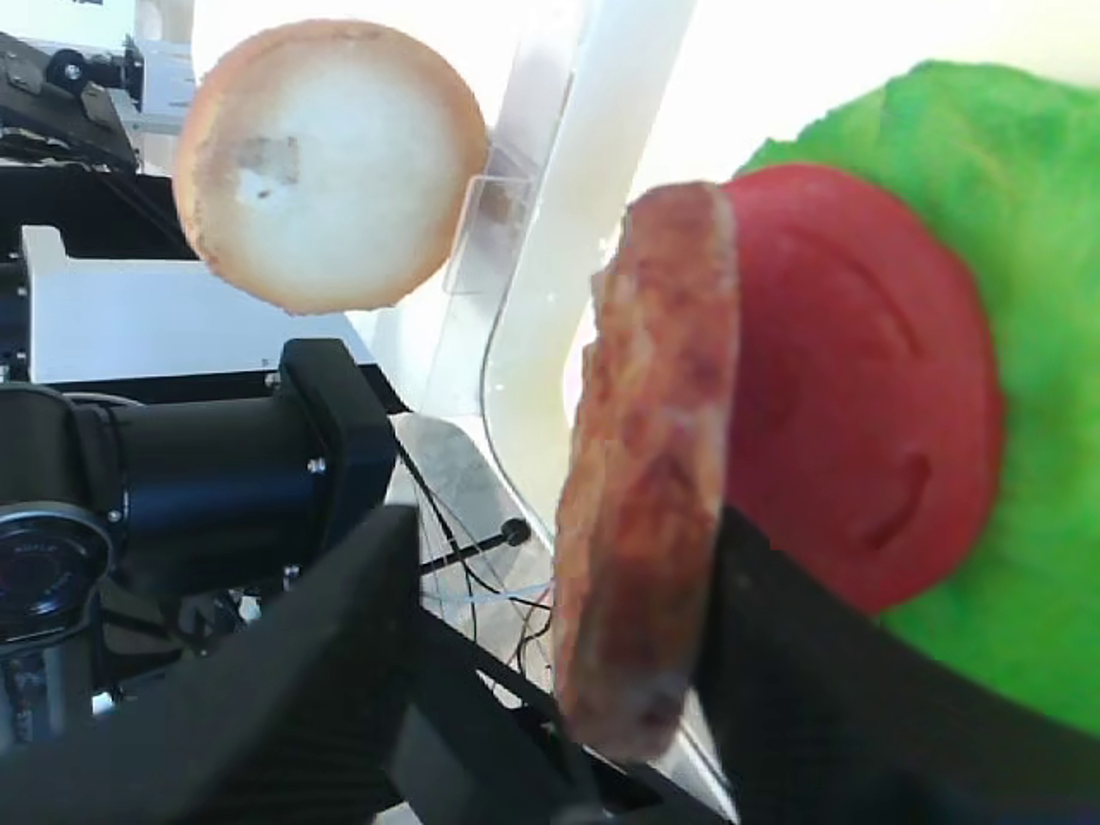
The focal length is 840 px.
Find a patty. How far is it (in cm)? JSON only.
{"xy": [643, 464], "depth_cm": 10.4}
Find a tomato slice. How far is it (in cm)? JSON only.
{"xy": [861, 385], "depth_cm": 14.2}
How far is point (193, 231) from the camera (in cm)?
24.4
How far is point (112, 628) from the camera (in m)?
0.483
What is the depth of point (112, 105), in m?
1.109
